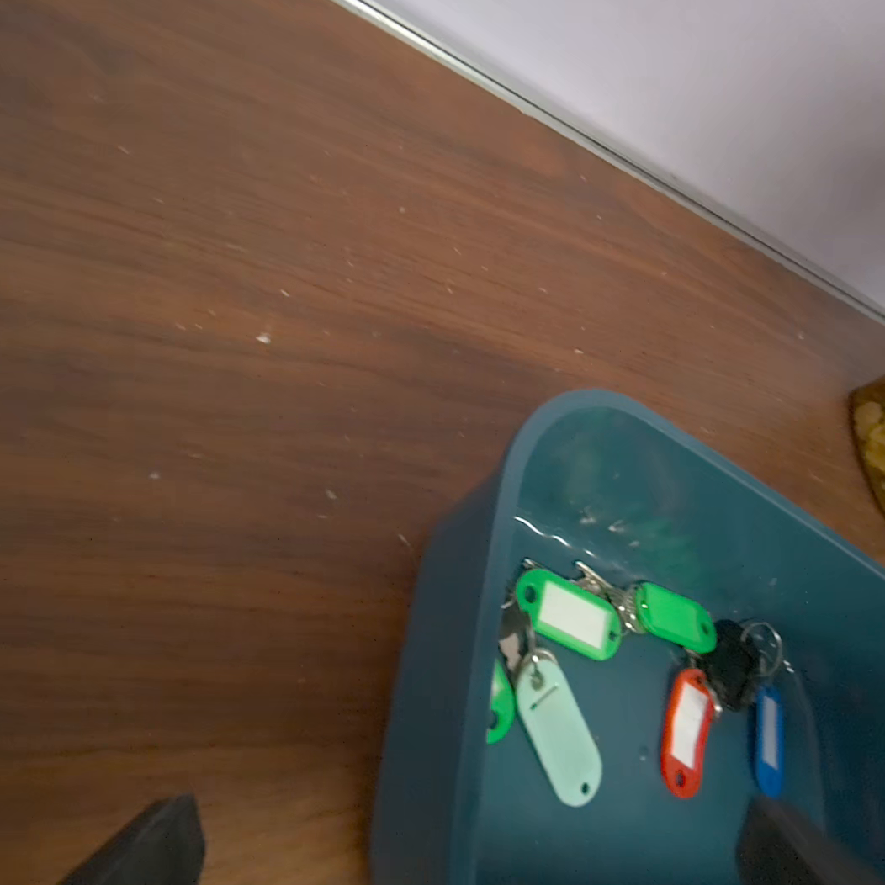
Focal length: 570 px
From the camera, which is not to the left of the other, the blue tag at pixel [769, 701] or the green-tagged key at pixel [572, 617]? the blue tag
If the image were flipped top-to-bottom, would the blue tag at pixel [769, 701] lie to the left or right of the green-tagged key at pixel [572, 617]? right
